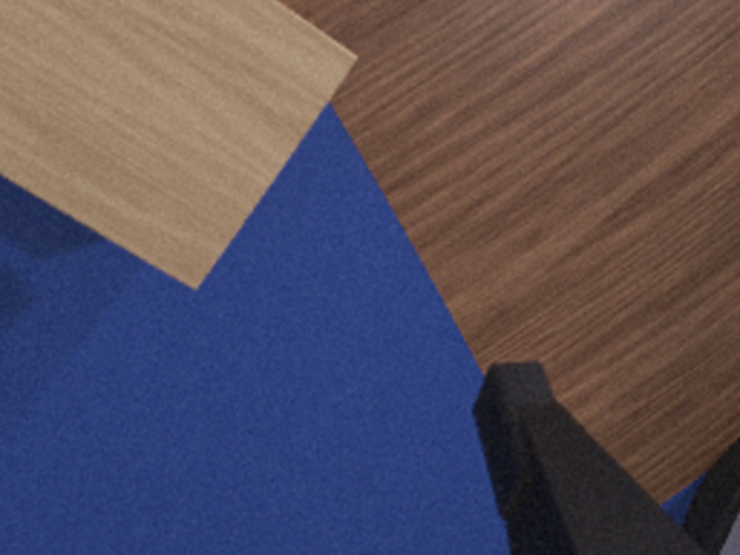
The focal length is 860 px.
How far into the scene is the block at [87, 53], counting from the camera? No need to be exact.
15 cm.
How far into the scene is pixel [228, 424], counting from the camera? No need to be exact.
25 cm.
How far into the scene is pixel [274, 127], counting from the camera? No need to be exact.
17 cm.
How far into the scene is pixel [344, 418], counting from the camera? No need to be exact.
26 cm.
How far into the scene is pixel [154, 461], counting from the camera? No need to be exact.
25 cm.
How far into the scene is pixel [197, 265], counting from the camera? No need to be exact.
18 cm.
